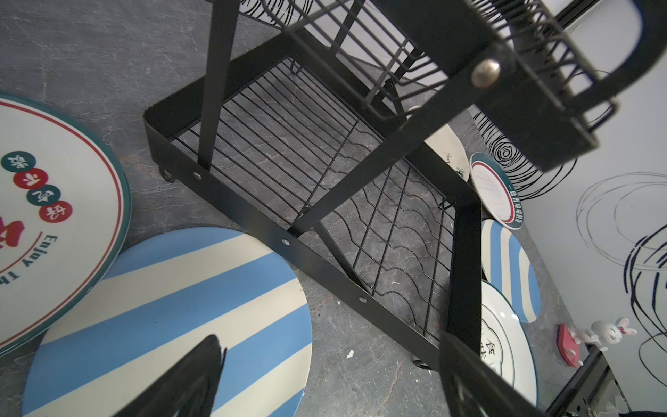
Is the separation between the teal-rimmed plate near (54, 198) and the tool tip below 100 millimetres? Write 1 for yes and 0 for no.
Answer: 0
Given the gripper's current pointing direction, how far ahead of the fingertips is the blue-striped plate near (173, 307) (millimeters)? No need to be exact.
Answer: 92 millimetres
how far left-right is the blue-striped plate near (173, 307) relative to the hand
Use millimeters. No need to be exact.
Answer: Left: 140 millimetres
